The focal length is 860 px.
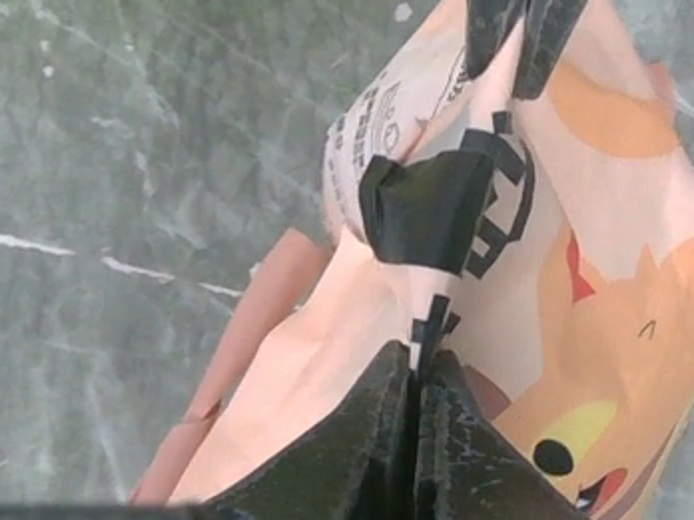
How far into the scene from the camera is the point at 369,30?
0.328m

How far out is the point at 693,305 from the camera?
18.7 centimetres

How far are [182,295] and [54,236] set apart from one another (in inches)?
2.33

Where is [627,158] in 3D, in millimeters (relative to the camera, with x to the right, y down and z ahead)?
(60, -22, 177)

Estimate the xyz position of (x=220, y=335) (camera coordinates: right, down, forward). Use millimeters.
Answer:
(-46, 29, 335)

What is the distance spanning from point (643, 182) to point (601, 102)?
0.064 ft

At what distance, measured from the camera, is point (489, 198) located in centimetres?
15.3

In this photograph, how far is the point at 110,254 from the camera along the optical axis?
349 millimetres

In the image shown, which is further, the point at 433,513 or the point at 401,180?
the point at 401,180

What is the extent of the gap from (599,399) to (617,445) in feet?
0.045

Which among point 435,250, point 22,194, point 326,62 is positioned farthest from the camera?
point 22,194

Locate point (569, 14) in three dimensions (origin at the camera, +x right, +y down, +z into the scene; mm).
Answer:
(34, -37, 126)

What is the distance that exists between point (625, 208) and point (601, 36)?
3.7cm

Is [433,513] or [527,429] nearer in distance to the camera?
[433,513]

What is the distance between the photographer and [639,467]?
19.3 centimetres

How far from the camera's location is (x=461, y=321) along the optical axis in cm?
15.5

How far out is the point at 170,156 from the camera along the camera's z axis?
0.346 m

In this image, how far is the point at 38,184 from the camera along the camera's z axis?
1.181 ft

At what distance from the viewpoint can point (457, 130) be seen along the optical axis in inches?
5.65

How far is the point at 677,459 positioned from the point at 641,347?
12.8 cm

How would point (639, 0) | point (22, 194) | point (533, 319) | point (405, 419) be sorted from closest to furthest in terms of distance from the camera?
point (405, 419), point (533, 319), point (639, 0), point (22, 194)

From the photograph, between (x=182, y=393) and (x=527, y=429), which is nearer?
(x=527, y=429)

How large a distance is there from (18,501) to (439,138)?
27.4 centimetres
